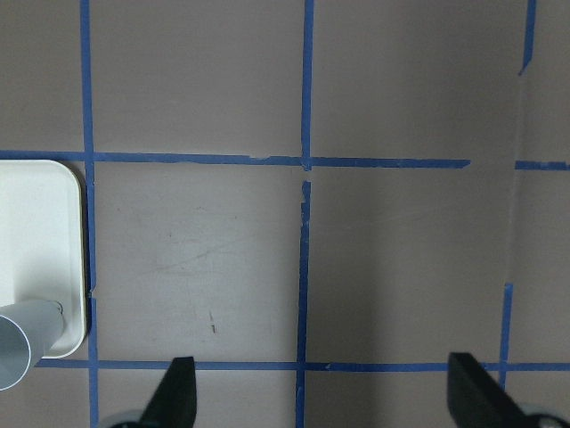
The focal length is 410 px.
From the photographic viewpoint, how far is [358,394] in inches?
19.29

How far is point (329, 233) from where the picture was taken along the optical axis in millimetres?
469

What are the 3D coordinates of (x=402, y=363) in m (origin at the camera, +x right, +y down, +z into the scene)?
(0.135, 0.174, 0.488)

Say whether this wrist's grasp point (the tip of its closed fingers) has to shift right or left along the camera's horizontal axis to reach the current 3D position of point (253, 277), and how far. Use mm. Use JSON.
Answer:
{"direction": "left", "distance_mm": 51}

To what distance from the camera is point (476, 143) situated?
462mm

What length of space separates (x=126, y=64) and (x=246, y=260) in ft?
0.817

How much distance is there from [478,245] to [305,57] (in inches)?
11.37

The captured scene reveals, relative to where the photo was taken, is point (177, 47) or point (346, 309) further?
point (346, 309)

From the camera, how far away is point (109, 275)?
1.534 ft

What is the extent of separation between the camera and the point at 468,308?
483 millimetres

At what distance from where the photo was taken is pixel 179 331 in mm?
476

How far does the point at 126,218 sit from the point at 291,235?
18.5 centimetres

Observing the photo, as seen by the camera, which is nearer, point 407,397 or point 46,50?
point 46,50

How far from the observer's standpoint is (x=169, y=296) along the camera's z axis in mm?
472

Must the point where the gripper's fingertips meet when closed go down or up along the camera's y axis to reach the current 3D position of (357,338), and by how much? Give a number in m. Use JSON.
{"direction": "down", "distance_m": 0.086}

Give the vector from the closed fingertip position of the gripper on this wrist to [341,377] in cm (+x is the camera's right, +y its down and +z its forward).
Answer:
(5.1, 13.3, 32.7)

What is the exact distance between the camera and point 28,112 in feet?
1.464

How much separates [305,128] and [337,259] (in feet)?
0.495

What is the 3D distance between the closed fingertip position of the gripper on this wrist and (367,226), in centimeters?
32.2

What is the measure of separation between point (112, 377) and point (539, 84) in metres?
0.588

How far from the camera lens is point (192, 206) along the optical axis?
1.514ft

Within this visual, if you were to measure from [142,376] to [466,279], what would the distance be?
1.287 feet

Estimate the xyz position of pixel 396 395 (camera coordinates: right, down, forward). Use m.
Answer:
(0.130, 0.214, 0.492)

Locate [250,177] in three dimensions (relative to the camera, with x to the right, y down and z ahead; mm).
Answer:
(-41, -42, 460)

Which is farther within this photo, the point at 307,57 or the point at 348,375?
the point at 348,375
